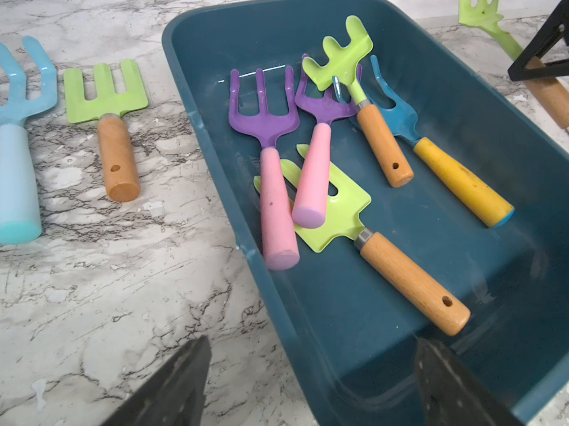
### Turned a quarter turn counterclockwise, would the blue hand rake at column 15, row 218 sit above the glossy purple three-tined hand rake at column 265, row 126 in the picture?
No.

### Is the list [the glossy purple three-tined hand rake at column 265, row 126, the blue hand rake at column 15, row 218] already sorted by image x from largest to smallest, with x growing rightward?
Yes.

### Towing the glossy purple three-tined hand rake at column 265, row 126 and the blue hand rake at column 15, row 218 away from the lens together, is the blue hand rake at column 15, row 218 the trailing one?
Yes.

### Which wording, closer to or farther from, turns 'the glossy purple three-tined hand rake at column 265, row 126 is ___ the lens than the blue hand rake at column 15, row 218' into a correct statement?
Farther from.

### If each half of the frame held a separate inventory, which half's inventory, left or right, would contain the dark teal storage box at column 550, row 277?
Right.

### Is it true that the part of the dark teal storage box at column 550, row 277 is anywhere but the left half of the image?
Yes.

